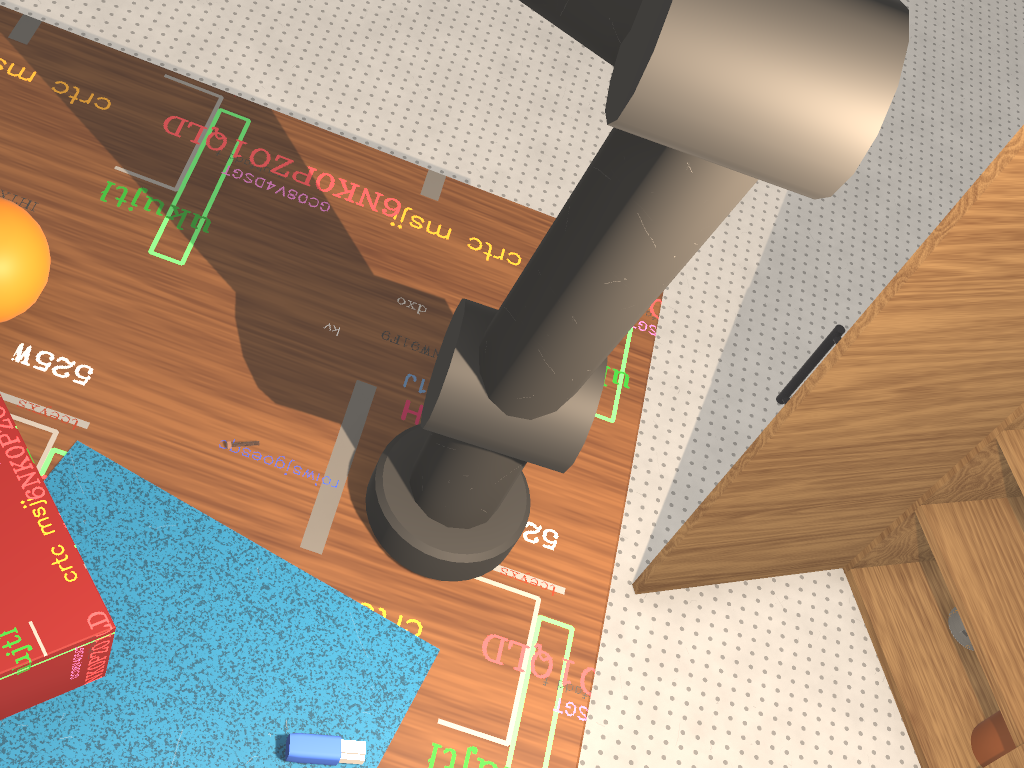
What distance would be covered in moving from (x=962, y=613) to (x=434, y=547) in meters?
1.02

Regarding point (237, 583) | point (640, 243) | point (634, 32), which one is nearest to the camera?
point (634, 32)

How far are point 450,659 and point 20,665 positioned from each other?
270mm

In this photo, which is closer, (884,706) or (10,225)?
(10,225)

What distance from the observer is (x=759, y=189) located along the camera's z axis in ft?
7.60

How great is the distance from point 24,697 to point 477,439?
287 millimetres

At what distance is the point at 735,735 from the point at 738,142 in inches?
52.72

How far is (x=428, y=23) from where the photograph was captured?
7.506 feet

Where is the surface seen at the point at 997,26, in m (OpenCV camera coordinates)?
(0.939, -0.691, 2.794)

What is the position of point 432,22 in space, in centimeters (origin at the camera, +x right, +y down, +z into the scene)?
(-12.6, -57.3, 229.2)

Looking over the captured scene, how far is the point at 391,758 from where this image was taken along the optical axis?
0.86 meters

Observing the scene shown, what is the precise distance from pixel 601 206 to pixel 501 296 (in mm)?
471

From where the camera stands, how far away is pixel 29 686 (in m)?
0.79

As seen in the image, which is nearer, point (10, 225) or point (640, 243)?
point (640, 243)

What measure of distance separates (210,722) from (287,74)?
4.769ft

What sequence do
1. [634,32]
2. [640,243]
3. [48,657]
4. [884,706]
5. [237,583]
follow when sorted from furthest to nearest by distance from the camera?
[884,706] → [237,583] → [48,657] → [640,243] → [634,32]

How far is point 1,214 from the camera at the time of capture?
0.90 meters

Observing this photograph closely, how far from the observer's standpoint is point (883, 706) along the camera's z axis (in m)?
1.84

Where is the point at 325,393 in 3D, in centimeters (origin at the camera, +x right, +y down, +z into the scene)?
(-12.8, 0.7, 99.2)

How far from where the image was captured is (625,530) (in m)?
1.87

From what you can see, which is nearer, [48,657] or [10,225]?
[48,657]

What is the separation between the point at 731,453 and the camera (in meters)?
1.99

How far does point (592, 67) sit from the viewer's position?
2.35m
